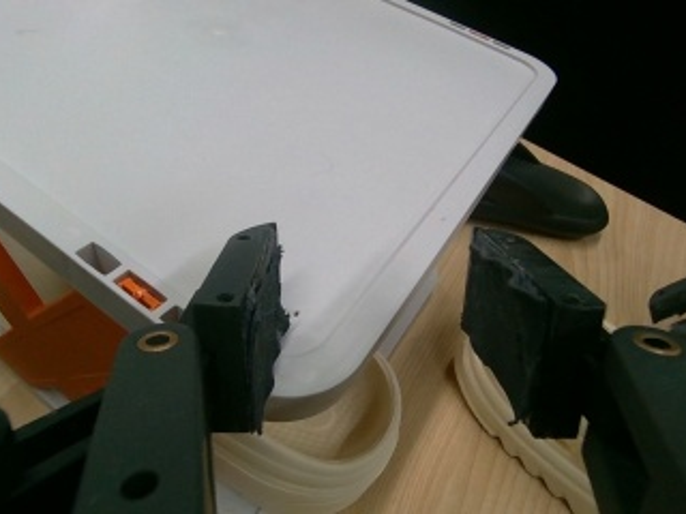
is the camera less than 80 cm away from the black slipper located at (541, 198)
yes
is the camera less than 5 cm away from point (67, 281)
no
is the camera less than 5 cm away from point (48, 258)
no
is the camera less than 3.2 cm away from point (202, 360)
no
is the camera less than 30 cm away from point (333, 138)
yes
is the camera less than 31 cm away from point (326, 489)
yes
